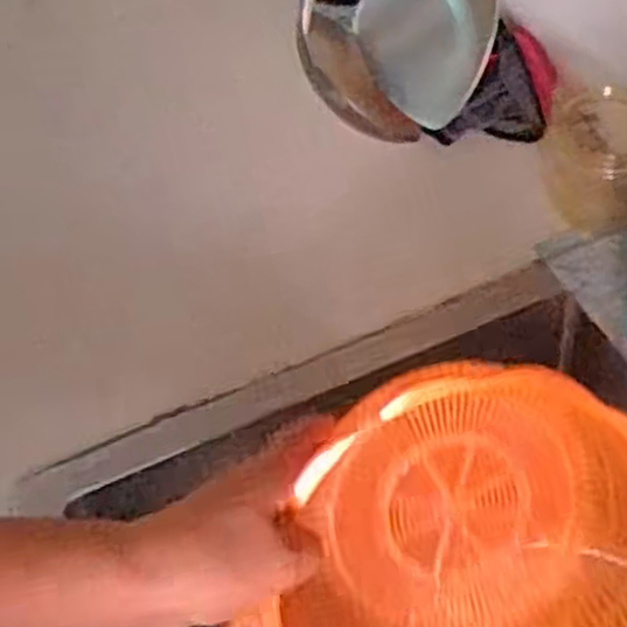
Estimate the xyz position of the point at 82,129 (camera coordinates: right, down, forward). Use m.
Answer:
(-0.307, -0.251, 1.208)

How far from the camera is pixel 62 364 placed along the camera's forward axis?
1442mm

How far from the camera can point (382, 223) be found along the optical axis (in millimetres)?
1229

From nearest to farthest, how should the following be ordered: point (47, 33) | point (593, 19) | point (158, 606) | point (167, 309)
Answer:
1. point (158, 606)
2. point (593, 19)
3. point (47, 33)
4. point (167, 309)

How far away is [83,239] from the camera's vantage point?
133.2 centimetres

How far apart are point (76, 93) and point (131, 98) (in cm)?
7.4

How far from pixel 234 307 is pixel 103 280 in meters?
0.198

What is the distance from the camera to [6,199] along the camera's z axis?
4.307 feet

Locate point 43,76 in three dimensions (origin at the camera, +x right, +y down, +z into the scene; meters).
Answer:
(-0.345, -0.308, 1.156)

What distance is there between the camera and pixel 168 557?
0.411 metres

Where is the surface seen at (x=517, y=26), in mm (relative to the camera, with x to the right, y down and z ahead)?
(159, -225, 654)

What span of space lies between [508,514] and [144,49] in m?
0.758

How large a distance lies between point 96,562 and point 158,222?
915 mm

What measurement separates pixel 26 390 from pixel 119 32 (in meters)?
0.626

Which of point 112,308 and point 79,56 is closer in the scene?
point 79,56

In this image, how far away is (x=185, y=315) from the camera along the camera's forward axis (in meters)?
1.354

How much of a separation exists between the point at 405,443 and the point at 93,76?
78.4 centimetres

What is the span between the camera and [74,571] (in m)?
0.401

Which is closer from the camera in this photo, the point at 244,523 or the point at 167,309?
the point at 244,523

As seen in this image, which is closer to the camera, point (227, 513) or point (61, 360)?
point (227, 513)

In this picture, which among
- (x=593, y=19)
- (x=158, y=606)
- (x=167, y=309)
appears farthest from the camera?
(x=167, y=309)

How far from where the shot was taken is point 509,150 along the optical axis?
113.5cm

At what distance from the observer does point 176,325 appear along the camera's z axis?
1367mm
